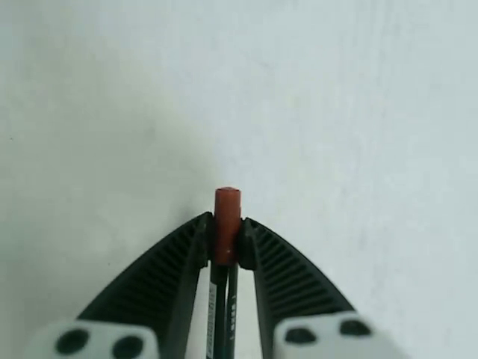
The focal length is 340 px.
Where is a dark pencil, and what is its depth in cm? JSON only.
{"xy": [225, 206], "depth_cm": 13.0}
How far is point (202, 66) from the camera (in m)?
0.14
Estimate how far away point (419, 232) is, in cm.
15.4
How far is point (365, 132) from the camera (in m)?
0.15
